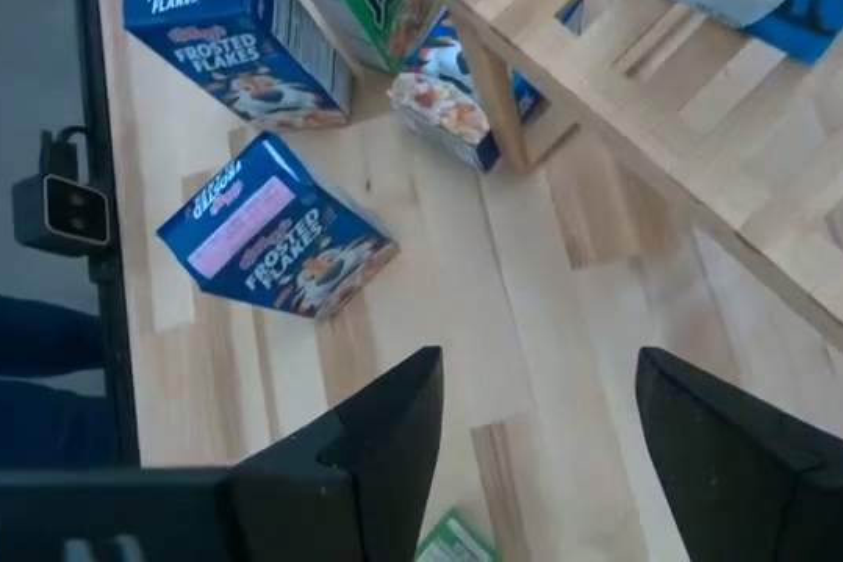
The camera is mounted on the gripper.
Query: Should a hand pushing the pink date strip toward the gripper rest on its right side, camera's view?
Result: No
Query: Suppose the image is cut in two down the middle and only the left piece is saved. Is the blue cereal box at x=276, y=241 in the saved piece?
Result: Yes
